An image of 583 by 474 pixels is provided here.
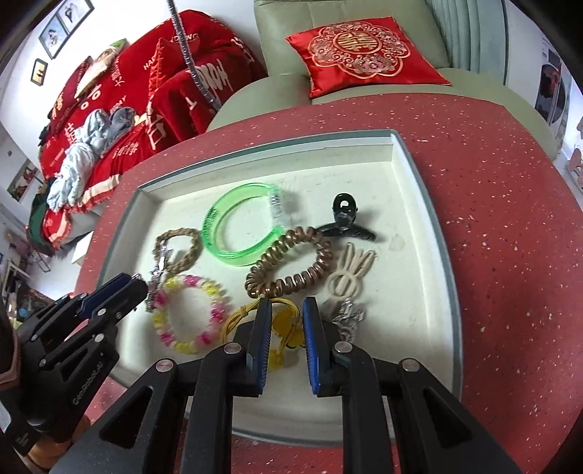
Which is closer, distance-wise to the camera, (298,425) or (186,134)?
(298,425)

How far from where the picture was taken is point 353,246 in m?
0.149

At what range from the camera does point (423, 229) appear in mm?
125

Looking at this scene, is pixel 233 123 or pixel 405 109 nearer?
pixel 405 109

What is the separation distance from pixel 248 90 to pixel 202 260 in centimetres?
57.2

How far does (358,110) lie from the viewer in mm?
239

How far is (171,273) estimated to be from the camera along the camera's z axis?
0.590ft

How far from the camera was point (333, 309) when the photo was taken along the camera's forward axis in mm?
131

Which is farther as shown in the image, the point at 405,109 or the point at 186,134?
the point at 186,134

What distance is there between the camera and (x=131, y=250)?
0.217 m

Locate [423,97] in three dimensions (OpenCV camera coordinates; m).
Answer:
(0.203, -0.221, 0.224)

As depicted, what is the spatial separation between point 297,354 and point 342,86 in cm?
60.4

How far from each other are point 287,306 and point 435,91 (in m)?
0.613

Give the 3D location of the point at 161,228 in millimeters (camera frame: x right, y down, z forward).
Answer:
(-139, -23, 225)

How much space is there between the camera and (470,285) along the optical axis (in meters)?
0.114

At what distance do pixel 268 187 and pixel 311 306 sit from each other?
0.359 feet

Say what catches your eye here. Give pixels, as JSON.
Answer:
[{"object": "green translucent bangle", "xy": [241, 226]}, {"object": "cream looped hair tie", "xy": [350, 274]}, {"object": "brown spiral hair tie", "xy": [292, 266]}, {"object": "yellow cord ornament", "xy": [284, 325]}]

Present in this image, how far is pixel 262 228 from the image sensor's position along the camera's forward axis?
180mm
